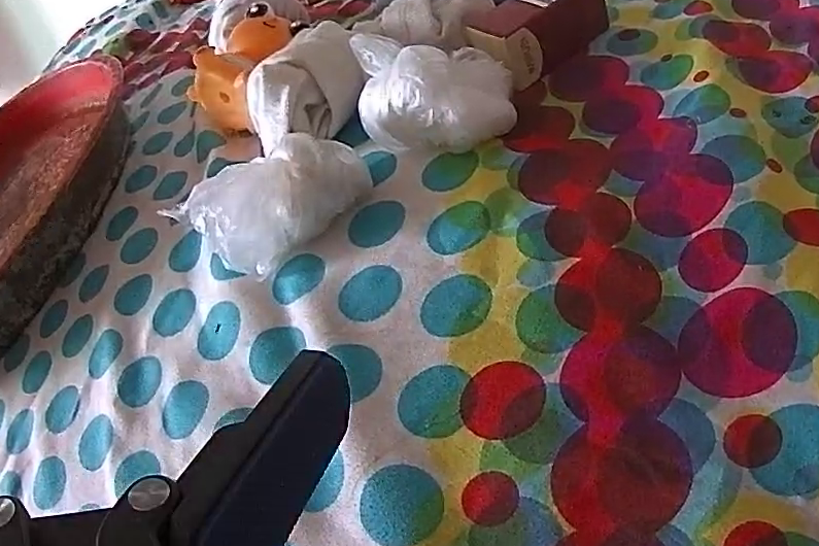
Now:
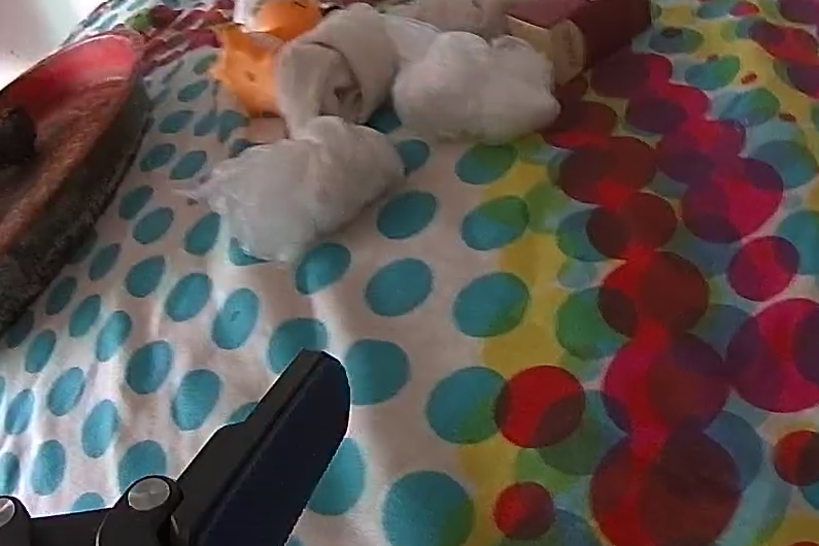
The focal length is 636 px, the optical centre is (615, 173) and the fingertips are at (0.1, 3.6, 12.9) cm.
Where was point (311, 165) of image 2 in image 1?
[284, 181]
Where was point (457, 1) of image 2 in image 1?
[418, 15]
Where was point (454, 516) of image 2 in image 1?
[427, 506]
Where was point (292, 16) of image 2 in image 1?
[261, 37]
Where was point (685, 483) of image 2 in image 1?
[640, 468]
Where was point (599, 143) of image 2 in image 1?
[556, 146]
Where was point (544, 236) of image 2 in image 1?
[505, 238]
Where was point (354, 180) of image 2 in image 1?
[326, 194]
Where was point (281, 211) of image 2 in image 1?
[257, 226]
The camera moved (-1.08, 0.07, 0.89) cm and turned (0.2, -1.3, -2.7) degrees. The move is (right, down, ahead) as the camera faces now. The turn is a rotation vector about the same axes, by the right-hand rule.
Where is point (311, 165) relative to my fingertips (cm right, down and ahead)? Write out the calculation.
Match in image 1: (284, 181)
Lens distortion: too large to triangulate
Depth by eye ≈ 21.1 cm
Right of the camera ≈ -11.0 cm
Down from the camera ≈ -0.3 cm
From the fingertips = (right, down, depth) - fingertips = (-11.0, -0.3, 21.1) - (0.1, 3.6, 12.9) = (-11.1, -3.9, 8.2) cm
Between the fingers? no
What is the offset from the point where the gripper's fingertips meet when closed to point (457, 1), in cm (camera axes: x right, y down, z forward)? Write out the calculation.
Match in image 1: (418, 15)
Lens distortion: too large to triangulate
Depth by eye ≈ 28.2 cm
Right of the camera ≈ -7.4 cm
Down from the camera ≈ -8.0 cm
From the fingertips = (right, down, depth) - fingertips = (-7.4, -8.0, 28.2) - (0.1, 3.6, 12.9) = (-7.5, -11.6, 15.3) cm
Between the fingers? no
